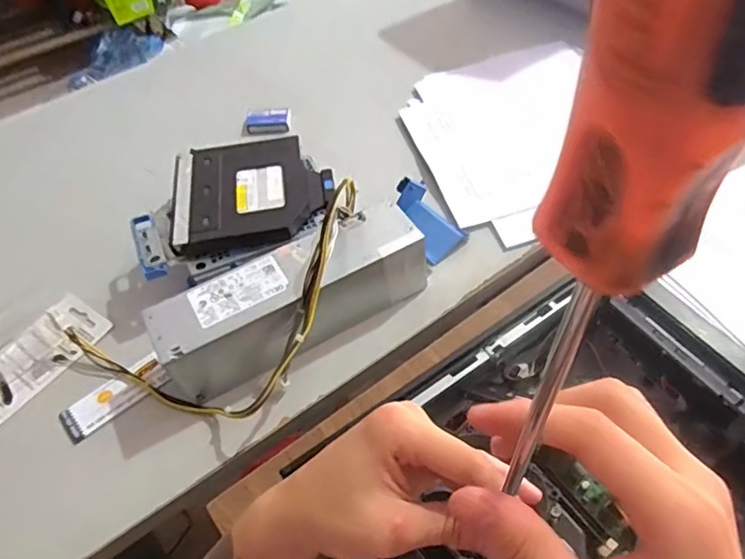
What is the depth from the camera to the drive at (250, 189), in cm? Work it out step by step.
Opposite edges: (170, 209), (331, 181)
Real size across the line of sight ≈ 16.0 cm
Apparent size = √((331 - 170)² + (209 - 181)²) = 163 px
Focal length ≈ 540 px
Distance from the camera = focal length × real size / apparent size = 540 × 16.0 / 163 = 53.0 cm
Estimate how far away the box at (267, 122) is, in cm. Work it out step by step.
Opposite edges: (243, 123), (290, 120)
Real size across the line of sight ≈ 5.8 cm
Apparent size = √((290 - 243)² + (123 - 120)²) = 47 px
Distance from the camera = focal length × real size / apparent size = 540 × 5.8 / 47 = 66.6 cm
